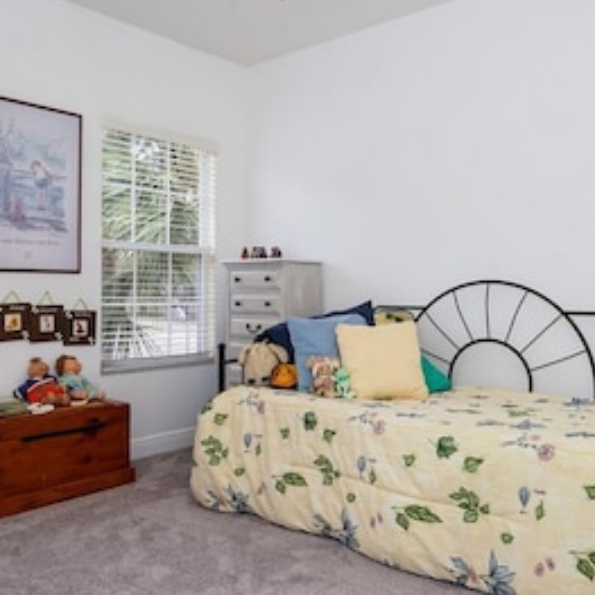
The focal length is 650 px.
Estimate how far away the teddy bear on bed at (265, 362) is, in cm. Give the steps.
Edges: (237, 359), (289, 359)
Actual size ~ 27.0 cm
Apparent size = 289 - 237 = 52 px
Distance = focal length * actual size / apparent size = 650 * 27.0 / 52 = 337.5 cm
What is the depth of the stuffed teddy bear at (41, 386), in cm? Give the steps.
Edges: (13, 394), (68, 394)
Actual size ~ 28.6 cm
Apparent size = 68 - 13 = 55 px
Distance = focal length * actual size / apparent size = 650 * 28.6 / 55 = 338.0 cm
